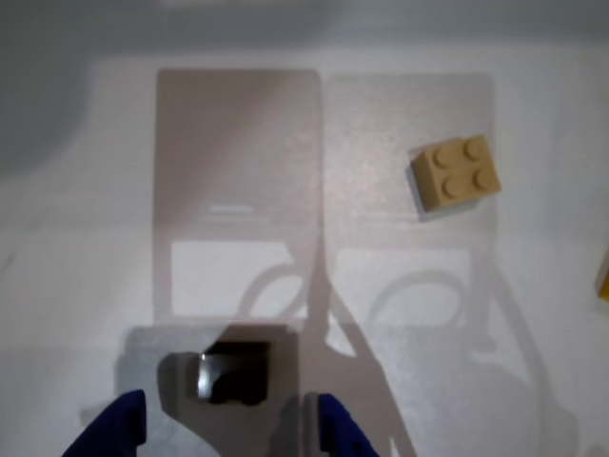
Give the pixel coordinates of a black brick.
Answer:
(235, 374)

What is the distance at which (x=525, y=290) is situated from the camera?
0.096 metres

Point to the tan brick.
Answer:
(457, 171)
